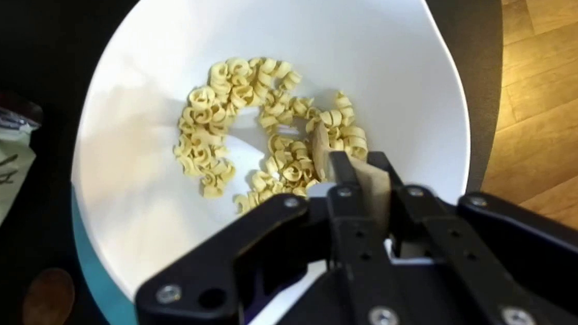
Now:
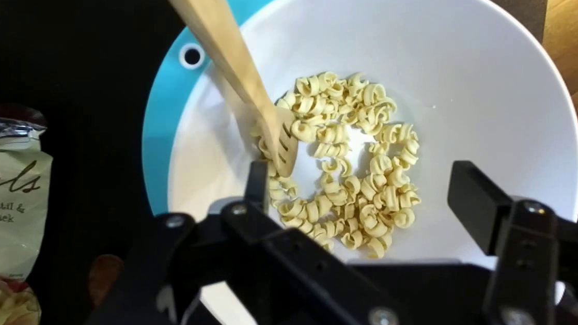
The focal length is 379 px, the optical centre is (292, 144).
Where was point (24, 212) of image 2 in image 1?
out of view
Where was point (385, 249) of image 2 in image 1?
hidden
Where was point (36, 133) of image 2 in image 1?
[29, 128]
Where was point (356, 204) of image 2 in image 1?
hidden
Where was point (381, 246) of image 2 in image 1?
hidden
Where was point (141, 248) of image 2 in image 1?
on the gripper
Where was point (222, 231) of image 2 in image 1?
on the gripper
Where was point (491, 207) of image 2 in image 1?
on the gripper
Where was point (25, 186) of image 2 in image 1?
out of view
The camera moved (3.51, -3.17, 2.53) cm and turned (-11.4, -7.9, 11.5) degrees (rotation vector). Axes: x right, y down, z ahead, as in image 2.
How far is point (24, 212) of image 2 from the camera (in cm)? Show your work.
Match in image 1: out of view, so can't triangulate
Depth ≈ 34.7 cm
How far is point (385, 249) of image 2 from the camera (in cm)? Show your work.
Match in image 1: hidden, so can't triangulate
Depth ≈ 28.9 cm
